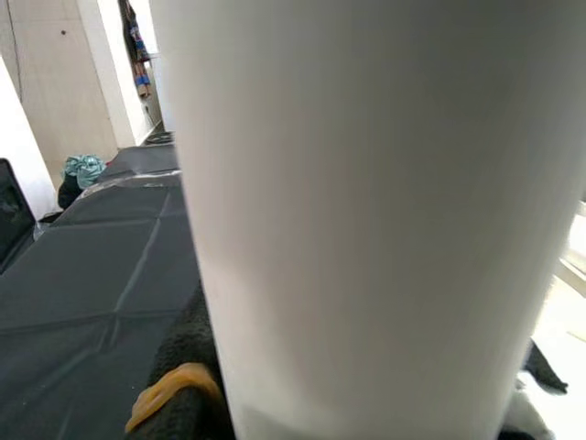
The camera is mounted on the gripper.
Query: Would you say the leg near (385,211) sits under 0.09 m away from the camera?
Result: yep
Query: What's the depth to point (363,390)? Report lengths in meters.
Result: 0.06
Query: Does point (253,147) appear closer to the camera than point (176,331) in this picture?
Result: yep
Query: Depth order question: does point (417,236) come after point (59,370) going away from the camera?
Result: nope
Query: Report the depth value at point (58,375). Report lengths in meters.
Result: 0.28
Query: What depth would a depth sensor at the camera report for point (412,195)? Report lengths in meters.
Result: 0.05
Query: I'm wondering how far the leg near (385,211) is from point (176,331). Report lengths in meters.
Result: 0.05
